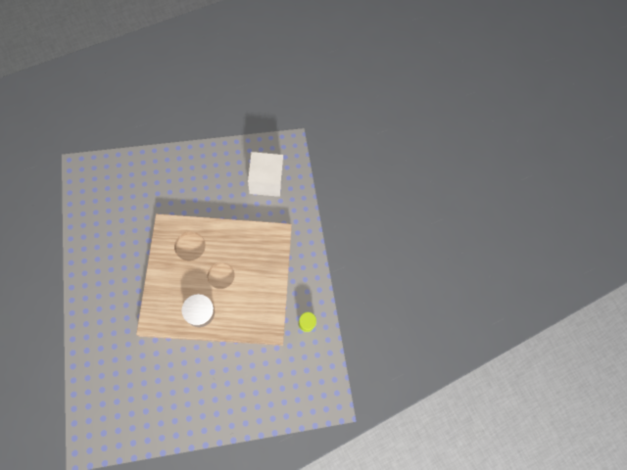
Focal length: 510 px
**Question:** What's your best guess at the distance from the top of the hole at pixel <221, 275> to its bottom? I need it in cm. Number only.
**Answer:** 1.0

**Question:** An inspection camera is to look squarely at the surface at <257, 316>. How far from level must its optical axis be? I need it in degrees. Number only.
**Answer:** 90

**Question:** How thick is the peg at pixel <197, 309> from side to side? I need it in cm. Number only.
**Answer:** 3.7

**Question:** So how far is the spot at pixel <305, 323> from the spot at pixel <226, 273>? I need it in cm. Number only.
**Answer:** 12.2

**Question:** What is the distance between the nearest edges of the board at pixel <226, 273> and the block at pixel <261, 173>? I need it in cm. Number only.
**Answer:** 4.5

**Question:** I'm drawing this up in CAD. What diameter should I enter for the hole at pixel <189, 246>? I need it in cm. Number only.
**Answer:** 3.9

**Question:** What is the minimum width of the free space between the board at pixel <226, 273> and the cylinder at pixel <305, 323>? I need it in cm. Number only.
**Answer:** 1.8

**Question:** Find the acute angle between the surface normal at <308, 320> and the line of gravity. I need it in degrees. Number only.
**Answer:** 0

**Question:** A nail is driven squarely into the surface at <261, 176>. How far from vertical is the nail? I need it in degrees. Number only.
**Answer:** 2

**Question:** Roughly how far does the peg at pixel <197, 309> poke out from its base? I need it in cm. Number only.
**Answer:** 2.2

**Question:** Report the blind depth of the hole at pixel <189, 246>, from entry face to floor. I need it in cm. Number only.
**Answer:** 1.0

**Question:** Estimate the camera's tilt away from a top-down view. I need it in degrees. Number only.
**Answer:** 19

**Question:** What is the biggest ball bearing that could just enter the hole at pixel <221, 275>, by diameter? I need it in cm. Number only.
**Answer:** 3.5

